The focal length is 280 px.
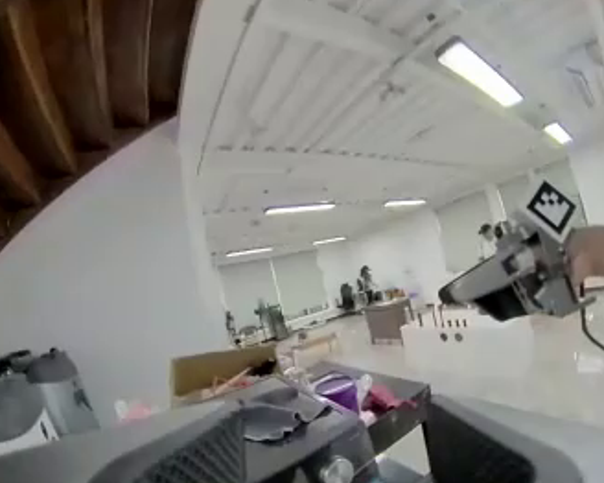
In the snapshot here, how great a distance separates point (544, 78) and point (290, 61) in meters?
2.24

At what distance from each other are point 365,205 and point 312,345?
8.871 feet

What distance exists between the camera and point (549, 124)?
2197mm

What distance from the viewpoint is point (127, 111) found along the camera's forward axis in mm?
1490

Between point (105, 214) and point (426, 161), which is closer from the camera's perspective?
point (105, 214)

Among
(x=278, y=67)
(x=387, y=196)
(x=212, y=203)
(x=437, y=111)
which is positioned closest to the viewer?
(x=278, y=67)

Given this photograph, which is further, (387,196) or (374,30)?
(387,196)

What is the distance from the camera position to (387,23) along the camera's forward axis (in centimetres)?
144.2

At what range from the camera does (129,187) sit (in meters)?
1.62

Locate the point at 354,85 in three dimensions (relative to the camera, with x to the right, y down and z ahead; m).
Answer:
(0.398, -1.260, 2.064)

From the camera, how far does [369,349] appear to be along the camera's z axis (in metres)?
4.36

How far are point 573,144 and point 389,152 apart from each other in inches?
119.37

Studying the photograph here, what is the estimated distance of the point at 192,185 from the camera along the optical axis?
7.019 ft

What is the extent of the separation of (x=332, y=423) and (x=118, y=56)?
168.0cm

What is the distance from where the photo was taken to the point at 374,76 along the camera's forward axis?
1.97 metres

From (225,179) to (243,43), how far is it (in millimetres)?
2025

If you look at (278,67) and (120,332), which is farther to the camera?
(278,67)

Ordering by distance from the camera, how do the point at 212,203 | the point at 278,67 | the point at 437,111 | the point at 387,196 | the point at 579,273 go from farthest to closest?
the point at 387,196 → the point at 212,203 → the point at 437,111 → the point at 278,67 → the point at 579,273

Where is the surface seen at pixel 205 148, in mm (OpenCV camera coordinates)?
(-851, -818, 2355)

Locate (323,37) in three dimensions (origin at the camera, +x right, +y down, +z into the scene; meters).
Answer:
(0.091, -1.093, 1.315)

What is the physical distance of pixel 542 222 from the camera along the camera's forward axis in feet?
0.75

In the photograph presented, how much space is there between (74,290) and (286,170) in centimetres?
233.5

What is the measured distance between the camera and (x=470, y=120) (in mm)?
2708
